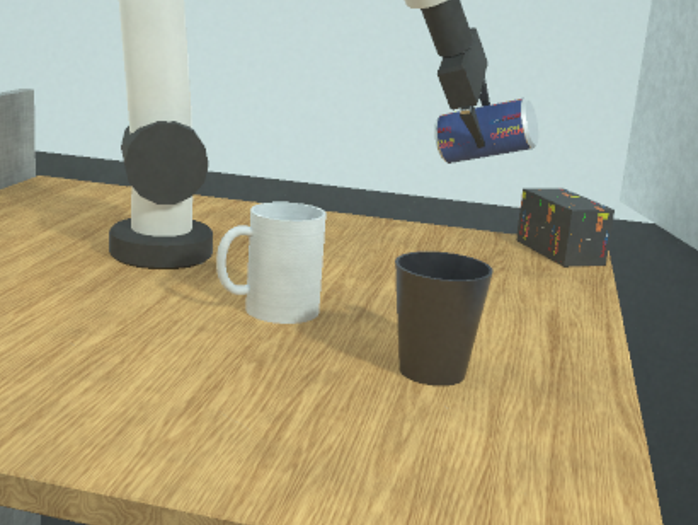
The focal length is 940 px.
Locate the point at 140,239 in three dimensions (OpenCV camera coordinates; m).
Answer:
(-0.250, -0.027, 1.117)

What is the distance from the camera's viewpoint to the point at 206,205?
144.0cm

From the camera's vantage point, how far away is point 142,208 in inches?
44.53

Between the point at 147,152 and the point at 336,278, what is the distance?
27.1 centimetres

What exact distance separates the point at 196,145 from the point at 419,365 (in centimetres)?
40.9

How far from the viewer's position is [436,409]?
0.821 meters

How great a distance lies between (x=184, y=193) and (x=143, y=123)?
0.311 feet

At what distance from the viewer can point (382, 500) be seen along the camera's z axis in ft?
2.210

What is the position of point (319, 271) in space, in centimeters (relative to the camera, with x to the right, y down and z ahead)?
(-3.2, 1.0, 99.7)

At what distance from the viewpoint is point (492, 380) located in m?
0.891

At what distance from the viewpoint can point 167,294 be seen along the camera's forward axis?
3.429 ft

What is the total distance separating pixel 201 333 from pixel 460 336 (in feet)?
0.865

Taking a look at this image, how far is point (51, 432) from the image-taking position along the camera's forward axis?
0.724 metres

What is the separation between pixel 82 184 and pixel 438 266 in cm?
80.1

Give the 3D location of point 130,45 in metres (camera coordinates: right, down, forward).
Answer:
(-0.253, -0.251, 1.073)

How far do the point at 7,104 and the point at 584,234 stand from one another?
2.924 feet

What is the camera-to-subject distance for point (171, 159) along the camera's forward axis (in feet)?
3.593

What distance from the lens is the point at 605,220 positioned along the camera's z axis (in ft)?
4.154
